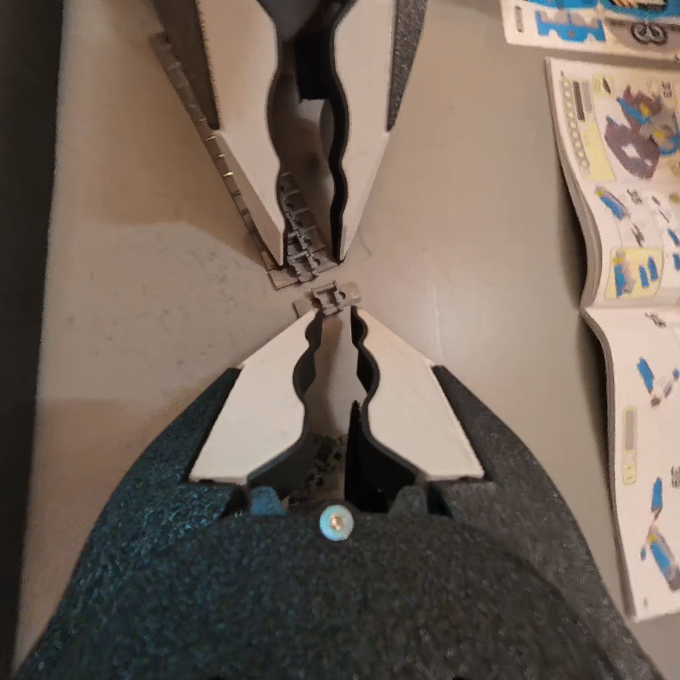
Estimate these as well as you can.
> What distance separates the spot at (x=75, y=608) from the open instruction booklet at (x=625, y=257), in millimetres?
273 millimetres.
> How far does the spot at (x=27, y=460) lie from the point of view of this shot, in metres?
0.136 metres.
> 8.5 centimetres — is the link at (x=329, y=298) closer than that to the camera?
No.
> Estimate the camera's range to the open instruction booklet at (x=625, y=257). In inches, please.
7.0 inches.
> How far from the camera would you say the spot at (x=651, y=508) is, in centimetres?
17.6 centimetres.
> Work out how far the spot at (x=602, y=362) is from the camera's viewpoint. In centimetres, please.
18.7 centimetres.
